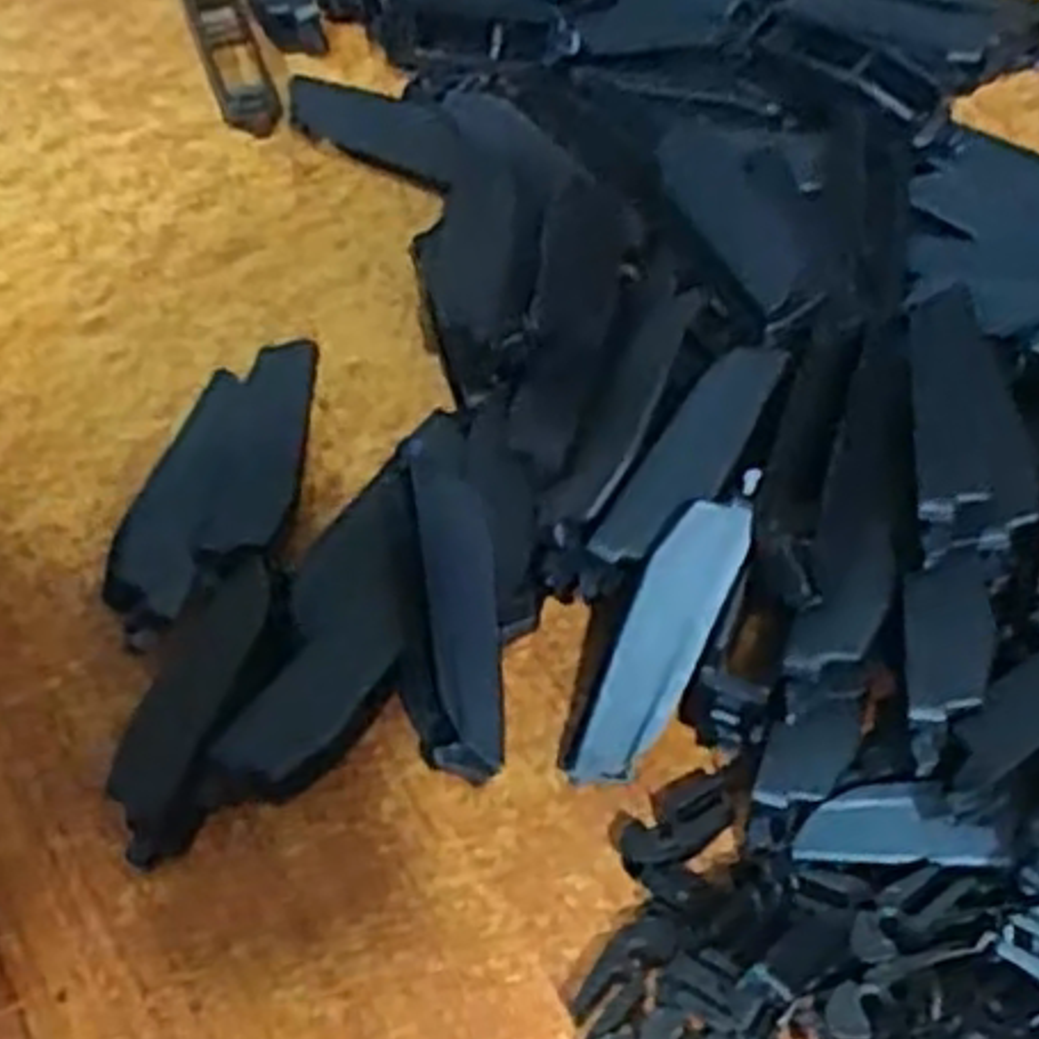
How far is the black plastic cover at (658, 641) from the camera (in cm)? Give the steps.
Opposite edges: (724, 500), (594, 783)
Physical span ≈ 6.7 cm
Span in the image = sqrt((724 - 594)^2 + (783 - 500)^2) = 311 px
Focal length ≈ 1370 px
Distance = focal length * physical span / span in the image = 1370 * 6.7 / 311 = 29.5 cm
